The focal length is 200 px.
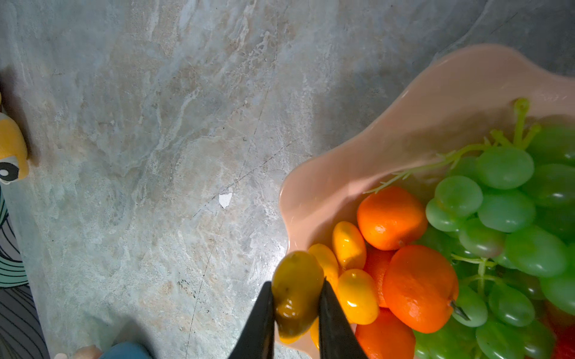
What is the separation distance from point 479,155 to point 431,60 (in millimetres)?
80

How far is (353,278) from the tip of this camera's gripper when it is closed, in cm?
5.2

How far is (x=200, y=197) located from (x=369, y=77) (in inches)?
8.09

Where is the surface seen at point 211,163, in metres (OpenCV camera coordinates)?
(-0.088, -0.014, 0.221)

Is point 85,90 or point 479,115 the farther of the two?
point 85,90

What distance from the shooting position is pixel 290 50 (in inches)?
6.86

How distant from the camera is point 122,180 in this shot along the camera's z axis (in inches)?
10.89

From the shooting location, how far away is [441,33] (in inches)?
5.45

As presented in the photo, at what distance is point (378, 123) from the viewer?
4.32 inches

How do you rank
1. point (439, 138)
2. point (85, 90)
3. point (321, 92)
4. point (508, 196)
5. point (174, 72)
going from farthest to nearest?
point (85, 90) → point (174, 72) → point (321, 92) → point (439, 138) → point (508, 196)

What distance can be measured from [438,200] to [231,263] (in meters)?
0.213

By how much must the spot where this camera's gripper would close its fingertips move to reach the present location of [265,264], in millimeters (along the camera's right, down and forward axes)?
(-30, 37, 124)

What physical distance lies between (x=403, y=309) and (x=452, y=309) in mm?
23

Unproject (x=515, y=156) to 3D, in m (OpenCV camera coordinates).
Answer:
(0.096, -0.008, 0.087)

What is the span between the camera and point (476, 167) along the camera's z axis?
0.312 feet

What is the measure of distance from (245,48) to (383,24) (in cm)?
11.7

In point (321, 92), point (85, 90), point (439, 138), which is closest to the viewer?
point (439, 138)

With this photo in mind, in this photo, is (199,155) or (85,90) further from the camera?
(85,90)

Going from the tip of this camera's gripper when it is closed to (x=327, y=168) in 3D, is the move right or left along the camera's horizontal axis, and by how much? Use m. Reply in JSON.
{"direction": "right", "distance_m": 0.021}

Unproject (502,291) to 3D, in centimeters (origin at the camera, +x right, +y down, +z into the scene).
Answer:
(11.9, 6.0, 11.4)

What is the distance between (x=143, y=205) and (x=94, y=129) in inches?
4.81

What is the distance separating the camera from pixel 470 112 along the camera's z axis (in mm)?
102

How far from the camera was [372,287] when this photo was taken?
0.126 metres

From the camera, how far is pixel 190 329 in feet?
0.917

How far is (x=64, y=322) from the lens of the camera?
409mm

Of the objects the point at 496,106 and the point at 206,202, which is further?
the point at 206,202

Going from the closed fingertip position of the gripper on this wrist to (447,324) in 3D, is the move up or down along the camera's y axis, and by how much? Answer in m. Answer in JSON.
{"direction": "down", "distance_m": 0.039}
